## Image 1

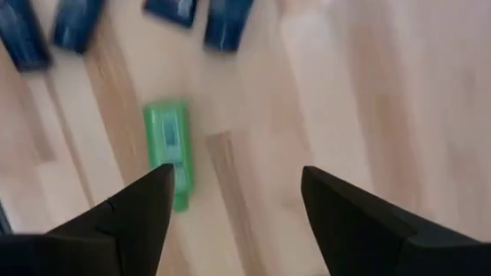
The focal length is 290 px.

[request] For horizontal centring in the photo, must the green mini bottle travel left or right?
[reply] Right
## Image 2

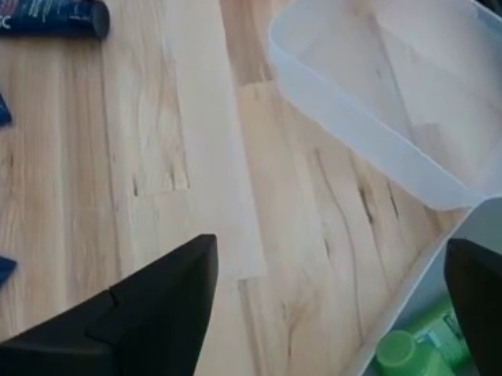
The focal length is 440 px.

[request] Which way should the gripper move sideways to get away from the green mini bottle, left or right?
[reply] Left
